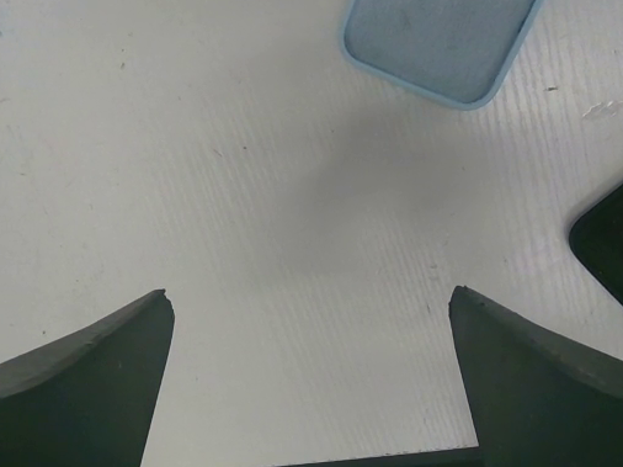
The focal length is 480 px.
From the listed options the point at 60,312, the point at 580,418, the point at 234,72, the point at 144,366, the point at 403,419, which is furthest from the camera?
the point at 60,312

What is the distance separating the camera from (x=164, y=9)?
9.52 inches

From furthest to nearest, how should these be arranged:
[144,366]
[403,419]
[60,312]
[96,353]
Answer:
[60,312]
[403,419]
[144,366]
[96,353]

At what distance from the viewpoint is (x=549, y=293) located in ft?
0.772

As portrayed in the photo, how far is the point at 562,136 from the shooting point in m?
0.215

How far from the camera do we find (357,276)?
0.843 feet

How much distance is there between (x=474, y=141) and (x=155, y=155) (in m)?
0.167

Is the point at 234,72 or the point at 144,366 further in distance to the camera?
the point at 234,72

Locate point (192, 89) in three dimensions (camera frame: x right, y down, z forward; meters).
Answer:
(-0.062, -0.075, 0.250)

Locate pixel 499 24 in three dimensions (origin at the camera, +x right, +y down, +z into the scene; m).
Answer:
(0.080, -0.090, 0.205)

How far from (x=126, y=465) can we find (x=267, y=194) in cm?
16.4

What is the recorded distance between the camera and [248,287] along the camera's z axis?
0.275m

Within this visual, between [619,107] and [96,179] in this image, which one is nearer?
[619,107]

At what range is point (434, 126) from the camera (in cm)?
22.7

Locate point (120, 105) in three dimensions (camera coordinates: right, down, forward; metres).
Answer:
(-0.104, -0.070, 0.262)

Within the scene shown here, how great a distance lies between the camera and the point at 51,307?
0.315 m

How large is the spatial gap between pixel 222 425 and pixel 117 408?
0.218 metres

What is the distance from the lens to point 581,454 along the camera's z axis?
7.6cm

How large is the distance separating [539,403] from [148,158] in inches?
9.22

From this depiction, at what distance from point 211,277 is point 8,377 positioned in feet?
0.650

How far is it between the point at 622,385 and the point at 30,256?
327mm

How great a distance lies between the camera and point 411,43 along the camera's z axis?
8.48 inches

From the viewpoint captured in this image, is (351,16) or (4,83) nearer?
(351,16)
